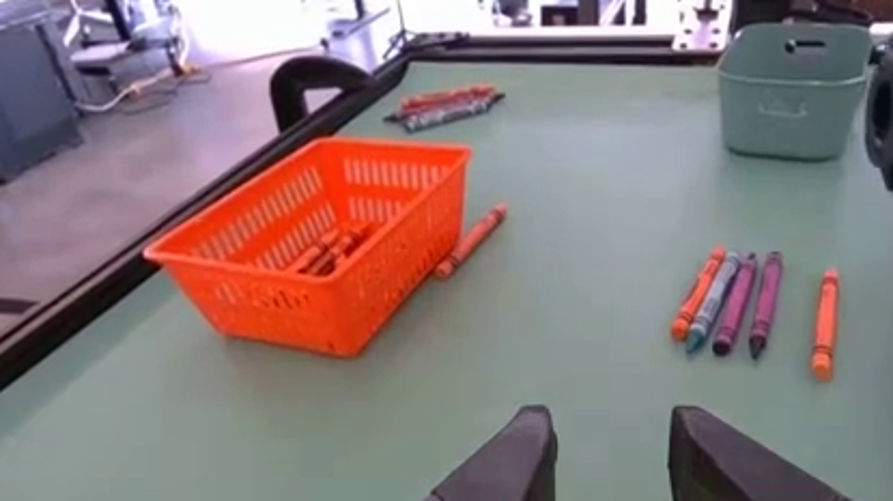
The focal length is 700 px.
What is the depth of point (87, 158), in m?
2.369
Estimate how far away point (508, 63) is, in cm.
74.7
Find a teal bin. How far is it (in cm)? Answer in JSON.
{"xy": [762, 91], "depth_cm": 47.6}
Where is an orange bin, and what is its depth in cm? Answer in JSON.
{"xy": [351, 181], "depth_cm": 44.5}
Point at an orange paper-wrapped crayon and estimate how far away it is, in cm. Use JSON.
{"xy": [825, 338], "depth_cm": 32.1}
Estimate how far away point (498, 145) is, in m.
0.561
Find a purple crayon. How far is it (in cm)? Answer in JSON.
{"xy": [743, 282], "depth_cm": 36.5}
